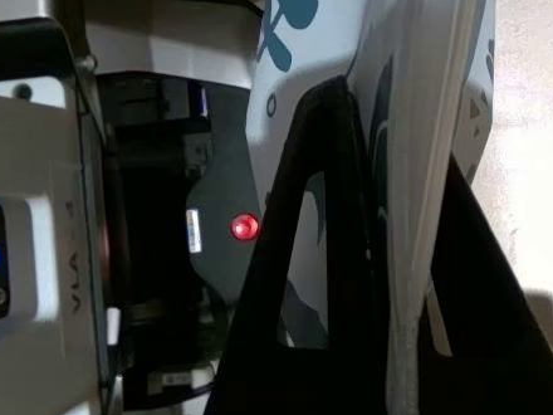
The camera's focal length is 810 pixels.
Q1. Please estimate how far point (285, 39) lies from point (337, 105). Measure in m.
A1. 0.033 meters

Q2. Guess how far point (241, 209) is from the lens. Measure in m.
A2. 0.788 meters

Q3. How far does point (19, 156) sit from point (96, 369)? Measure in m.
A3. 0.140 meters

